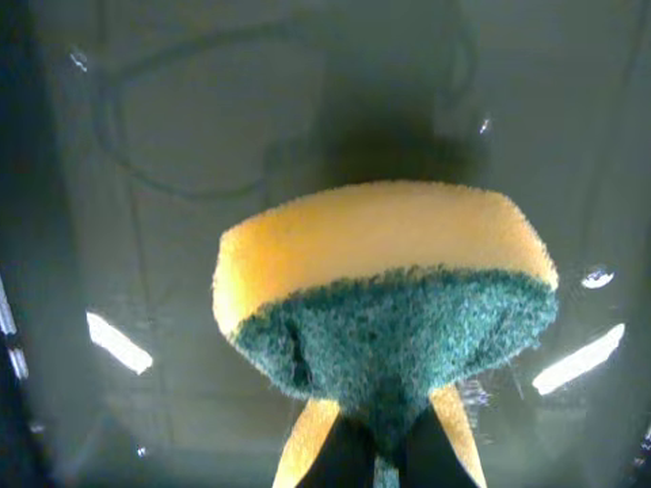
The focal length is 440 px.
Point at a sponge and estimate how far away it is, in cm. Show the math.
Location: (385, 279)
Edge pixels: (385, 183), (385, 457)
Size in pixels = 457 - 183 = 274 px
Actual size ≈ 4.3 cm
Depth = focal length · actual size / size in pixels = 440 · 4.3 / 274 = 6.9 cm
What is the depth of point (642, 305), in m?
0.109
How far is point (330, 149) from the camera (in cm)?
9.2
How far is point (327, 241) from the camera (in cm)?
6.6
